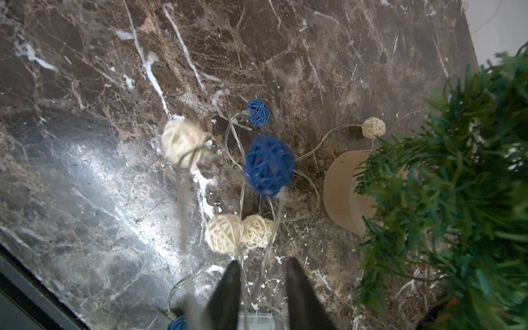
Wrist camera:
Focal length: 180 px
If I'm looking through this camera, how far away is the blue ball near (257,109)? Approximately 223 mm.
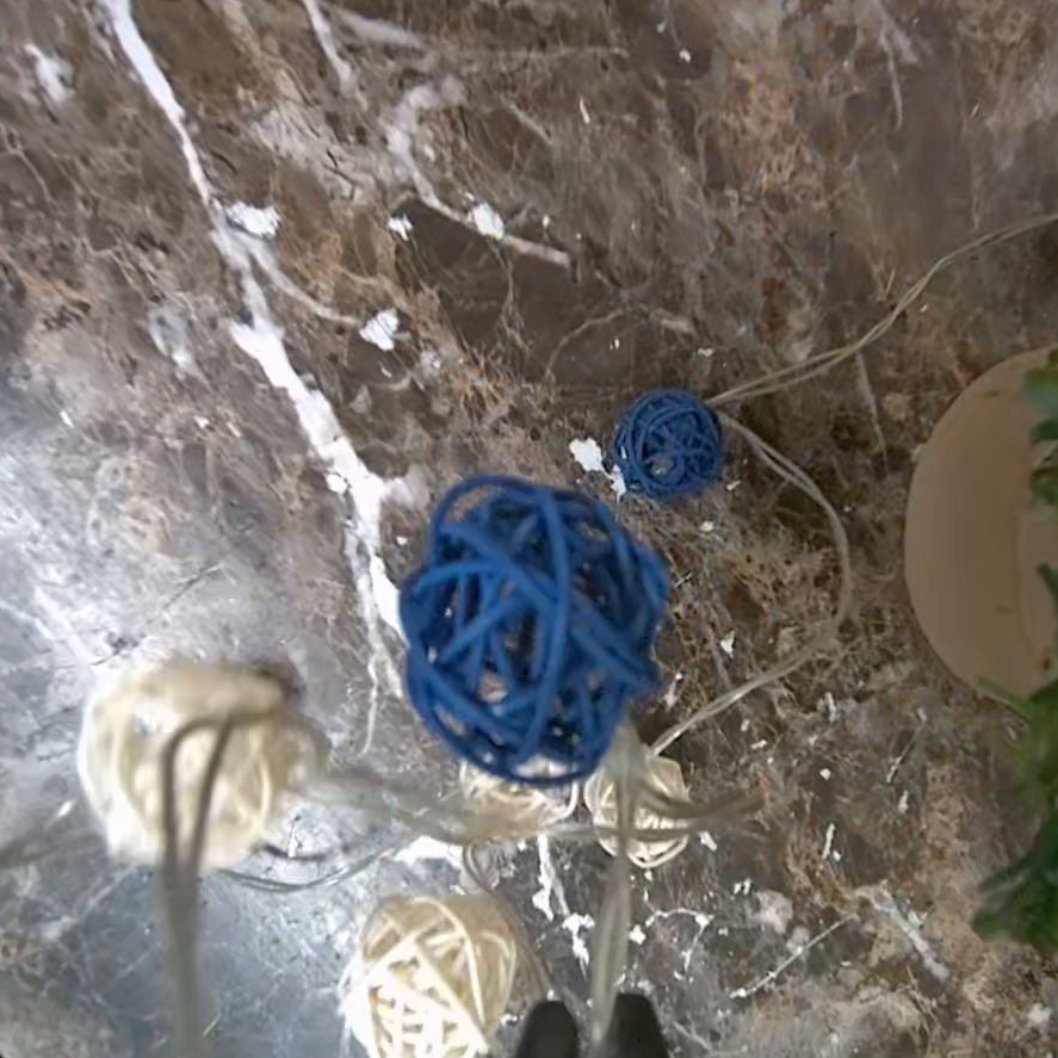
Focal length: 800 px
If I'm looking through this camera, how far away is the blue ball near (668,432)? Approximately 225 mm.
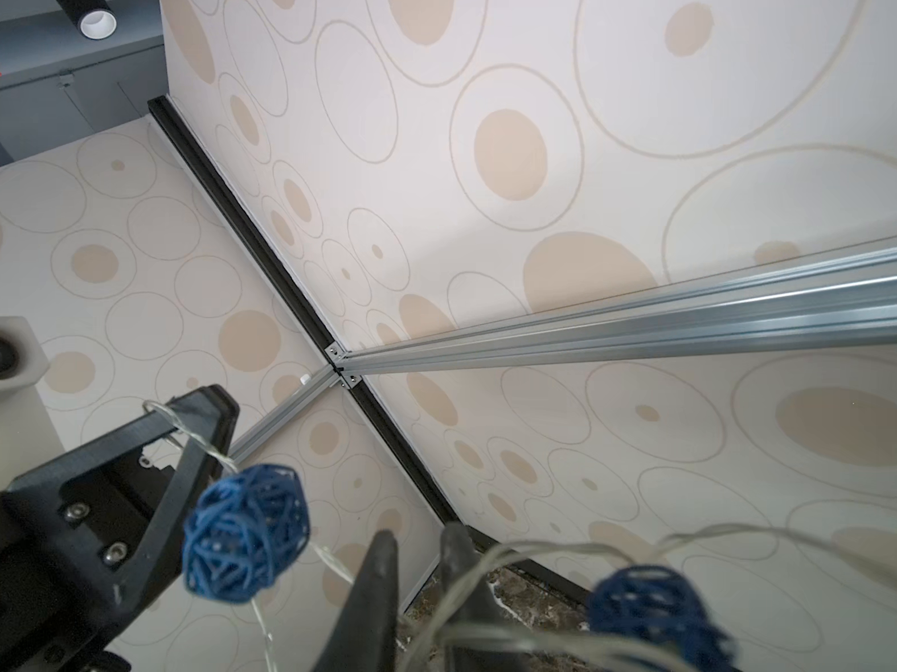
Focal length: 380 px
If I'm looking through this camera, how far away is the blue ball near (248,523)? Approximately 95 mm.
